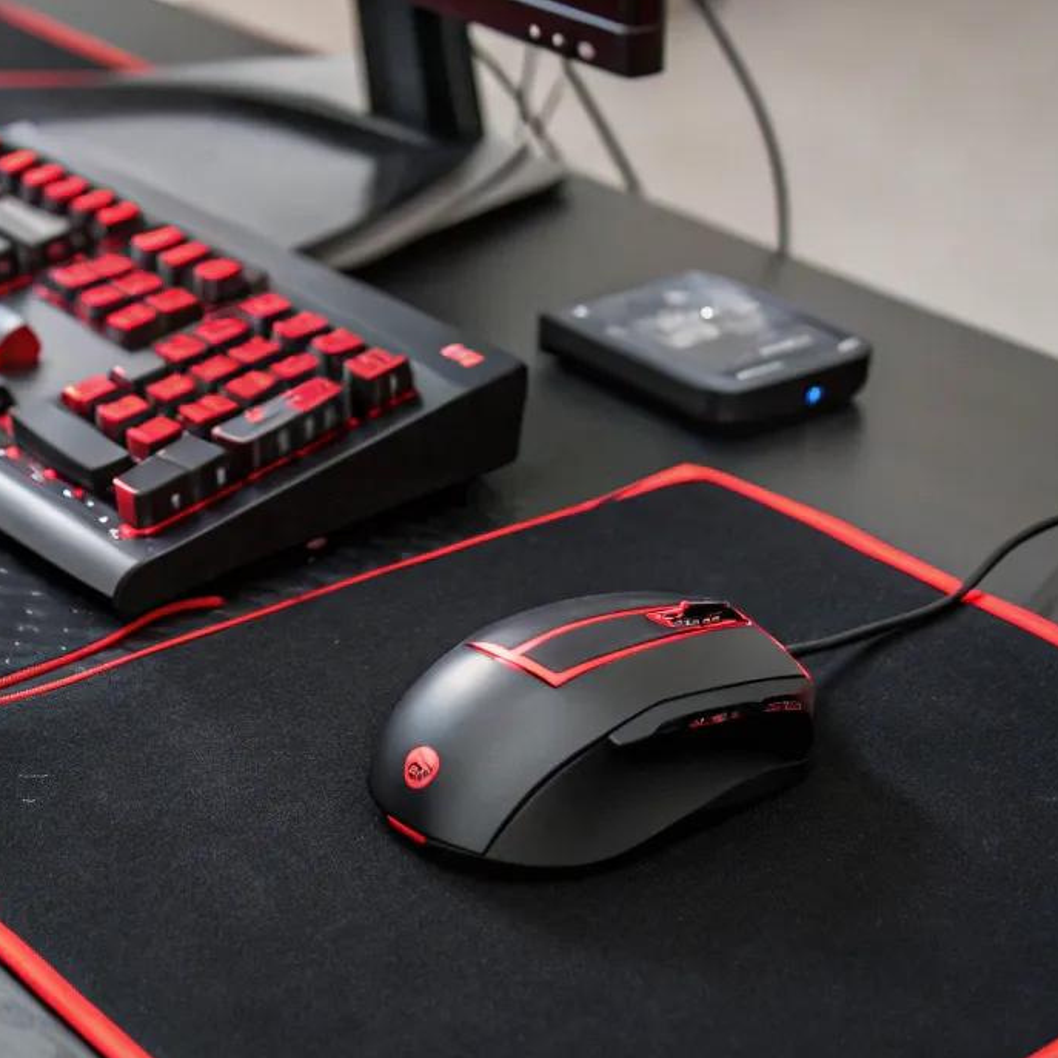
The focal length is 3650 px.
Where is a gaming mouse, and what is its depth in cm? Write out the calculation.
Position in the image: (593, 732)
Endpoints: (370, 780), (810, 679)
Size in the image = sqrt((810 - 370)^2 + (780 - 679)^2) = 451 px
Physical size ≈ 12.0 cm
Depth = focal length * physical size / size in the image = 3650 * 12.0 / 451 = 97.1 cm
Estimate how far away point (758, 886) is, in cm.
96.5
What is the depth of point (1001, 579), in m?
1.088
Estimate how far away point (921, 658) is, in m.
1.048
